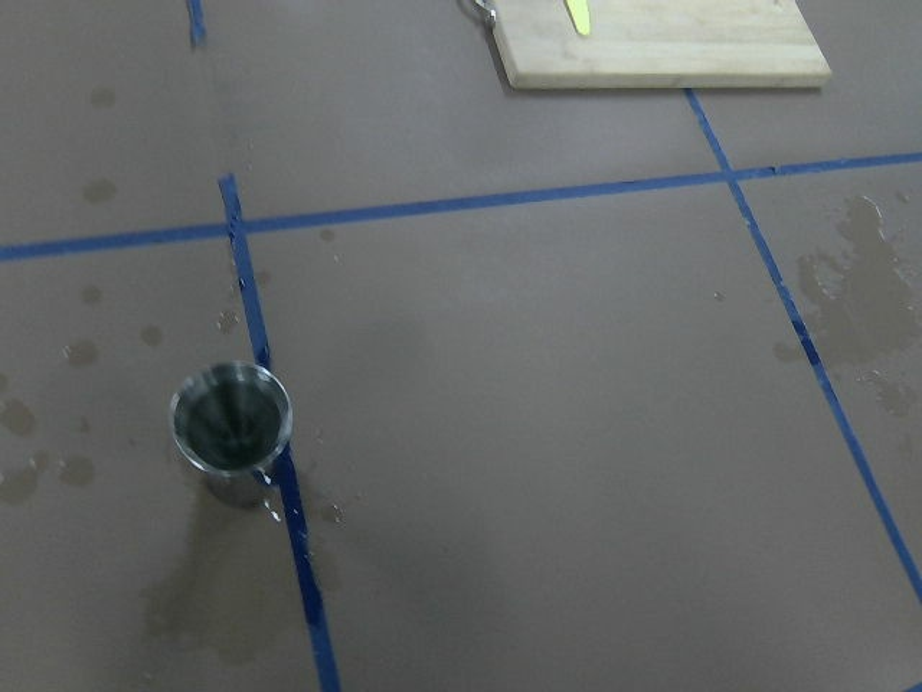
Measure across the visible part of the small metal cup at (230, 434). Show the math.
Physical span ~ 4.8 cm
Edge pixels: (192, 464), (284, 392)
Span in pixels = sqrt((284 - 192)**2 + (464 - 392)**2) = 117 px
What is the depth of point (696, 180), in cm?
55.7
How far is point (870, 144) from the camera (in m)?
0.633
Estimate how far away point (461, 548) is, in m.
0.398
